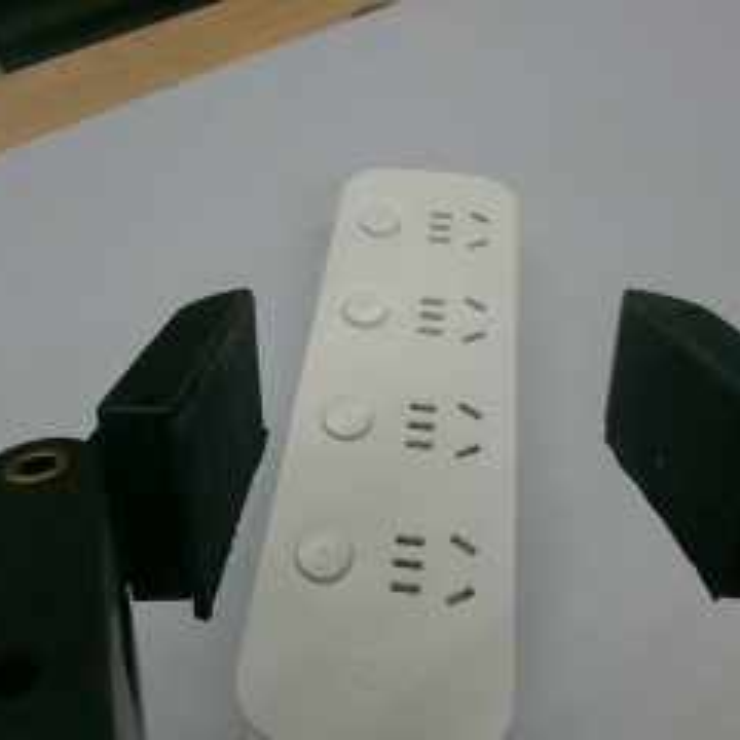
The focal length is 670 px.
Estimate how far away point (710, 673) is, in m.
0.191
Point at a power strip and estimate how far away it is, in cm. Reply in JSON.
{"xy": [377, 658], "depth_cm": 16.4}
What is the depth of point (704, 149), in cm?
32.5
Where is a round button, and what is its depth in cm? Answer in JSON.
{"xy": [322, 547], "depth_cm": 17.8}
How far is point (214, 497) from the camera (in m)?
0.087
